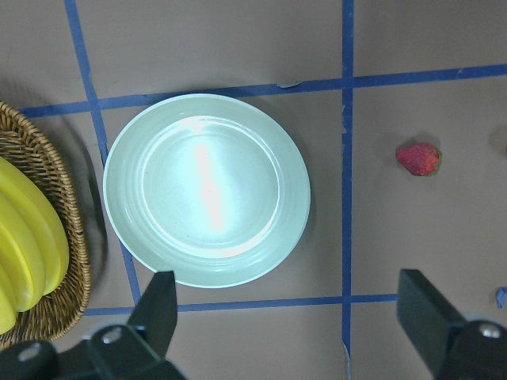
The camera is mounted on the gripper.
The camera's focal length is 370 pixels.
Which side of the fingers is the plate at [206, 190] on, and how far over? Tell me briefly.
Around 69 millimetres left.
What's the along-axis gap between the gripper tips and the plate at [206, 190]? Tell me briefly.
The plate at [206, 190] is 211 millimetres ahead.
